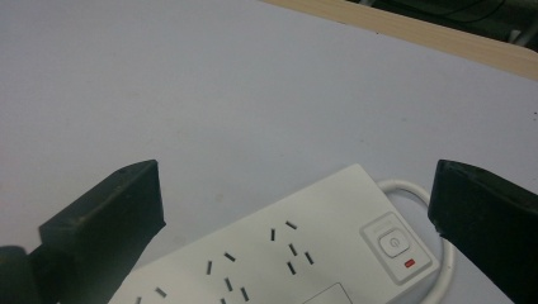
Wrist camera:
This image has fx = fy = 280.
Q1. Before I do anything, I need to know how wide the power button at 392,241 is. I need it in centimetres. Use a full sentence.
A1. The true width of the power button at 392,241 is 1.7cm.

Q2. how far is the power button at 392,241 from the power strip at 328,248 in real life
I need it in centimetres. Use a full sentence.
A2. Measured in 3D, the distance from the power strip at 328,248 to the power button at 392,241 is 4.1cm.

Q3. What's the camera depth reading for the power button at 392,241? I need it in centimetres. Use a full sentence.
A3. The power button at 392,241 sits 17.4cm from the camera.

